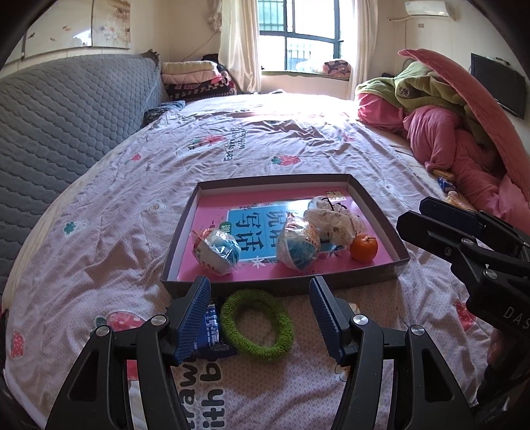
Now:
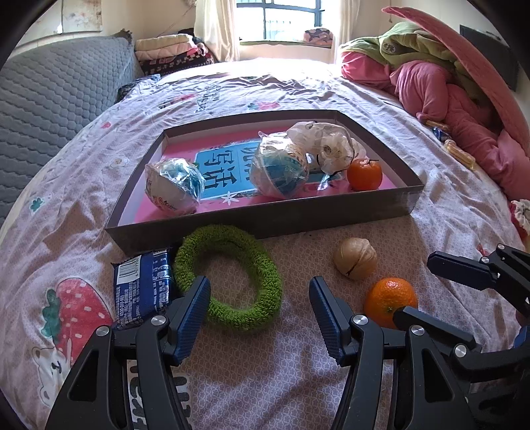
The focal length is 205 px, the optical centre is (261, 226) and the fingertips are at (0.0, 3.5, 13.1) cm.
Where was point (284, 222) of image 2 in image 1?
[298, 288]
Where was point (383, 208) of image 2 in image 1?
[374, 276]
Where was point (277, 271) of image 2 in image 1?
[292, 323]
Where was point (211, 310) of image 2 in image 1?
[243, 345]
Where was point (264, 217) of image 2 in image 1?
[285, 284]
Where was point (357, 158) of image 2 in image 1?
[359, 234]
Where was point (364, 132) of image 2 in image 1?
[370, 201]
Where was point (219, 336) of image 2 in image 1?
[248, 363]
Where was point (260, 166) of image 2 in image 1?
[285, 248]
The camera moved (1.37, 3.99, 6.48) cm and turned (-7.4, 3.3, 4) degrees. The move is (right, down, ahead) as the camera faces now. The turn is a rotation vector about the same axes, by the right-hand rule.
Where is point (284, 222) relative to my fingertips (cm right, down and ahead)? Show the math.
In image 1: (298, 288)
Lens distortion: too large to triangulate
Depth ≈ 15.8 cm
Right of the camera = (x - centre x) × depth / focal length = (284 - 261) × 15.8 / 205 = 1.8 cm
Down from the camera = (y - centre y) × depth / focal length = (222 - 226) × 15.8 / 205 = -0.3 cm
From the fingertips = (right, down, depth) - fingertips = (1.8, -0.3, 15.8) - (0.0, 3.5, 13.1) = (1.8, -3.8, 2.7) cm
Between the fingers? no
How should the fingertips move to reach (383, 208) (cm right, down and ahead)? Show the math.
In image 1: (374, 276)
Lens distortion: too large to triangulate
Depth ≈ 16.3 cm
Right of the camera ≈ 11.1 cm
Down from the camera ≈ -1.7 cm
From the fingertips = (right, down, depth) - fingertips = (11.1, -1.7, 16.3) - (0.0, 3.5, 13.1) = (11.1, -5.2, 3.2) cm
Between the fingers? no
